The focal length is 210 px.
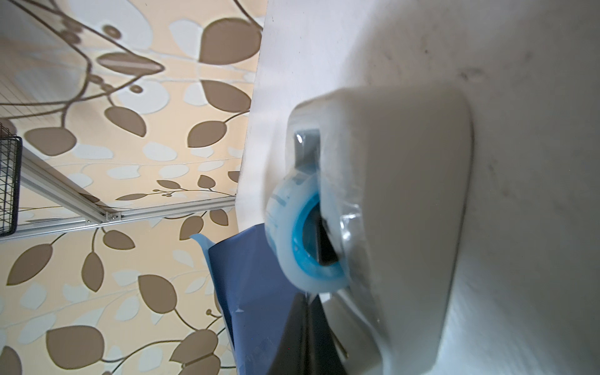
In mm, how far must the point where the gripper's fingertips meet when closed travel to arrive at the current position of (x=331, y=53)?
139

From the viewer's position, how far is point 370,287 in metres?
0.07

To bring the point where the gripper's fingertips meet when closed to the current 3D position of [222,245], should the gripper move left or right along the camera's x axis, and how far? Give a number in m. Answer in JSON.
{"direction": "left", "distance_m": 0.087}

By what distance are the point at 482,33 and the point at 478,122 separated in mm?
25

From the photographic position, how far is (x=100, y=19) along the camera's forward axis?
0.811 feet

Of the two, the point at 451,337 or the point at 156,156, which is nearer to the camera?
the point at 451,337

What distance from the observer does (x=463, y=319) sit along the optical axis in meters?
0.08

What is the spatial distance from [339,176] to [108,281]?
0.92m

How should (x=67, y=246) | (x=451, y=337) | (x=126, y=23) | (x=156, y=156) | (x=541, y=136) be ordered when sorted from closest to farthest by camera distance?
(x=541, y=136)
(x=451, y=337)
(x=126, y=23)
(x=156, y=156)
(x=67, y=246)

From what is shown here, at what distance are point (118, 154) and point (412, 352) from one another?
23.65 inches

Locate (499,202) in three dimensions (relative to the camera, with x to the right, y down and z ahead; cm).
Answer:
(6.0, 0.6, 6.5)

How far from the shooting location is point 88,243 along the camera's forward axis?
0.68m

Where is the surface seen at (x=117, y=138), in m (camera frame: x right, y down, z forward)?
(-0.378, -0.082, 0.419)

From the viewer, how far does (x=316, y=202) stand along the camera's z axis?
0.237ft

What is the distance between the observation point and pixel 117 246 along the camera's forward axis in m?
0.70

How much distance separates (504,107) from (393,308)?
0.07 metres

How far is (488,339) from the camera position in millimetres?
72

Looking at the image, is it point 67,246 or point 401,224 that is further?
point 67,246

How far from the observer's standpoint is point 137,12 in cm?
25.2

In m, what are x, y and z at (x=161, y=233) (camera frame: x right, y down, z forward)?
(-0.526, 0.172, 0.759)

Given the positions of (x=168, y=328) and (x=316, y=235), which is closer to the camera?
(x=316, y=235)

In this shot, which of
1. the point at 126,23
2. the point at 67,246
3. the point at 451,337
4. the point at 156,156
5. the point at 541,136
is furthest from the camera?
the point at 67,246

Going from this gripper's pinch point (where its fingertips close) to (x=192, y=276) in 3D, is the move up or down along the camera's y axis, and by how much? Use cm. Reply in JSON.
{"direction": "down", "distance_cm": 26.1}

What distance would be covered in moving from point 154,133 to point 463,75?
20.42 inches

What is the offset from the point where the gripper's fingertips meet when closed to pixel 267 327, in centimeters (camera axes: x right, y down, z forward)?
(-3.4, 7.2, 9.5)

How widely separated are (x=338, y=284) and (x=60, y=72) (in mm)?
441

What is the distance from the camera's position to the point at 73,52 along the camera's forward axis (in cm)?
26.9
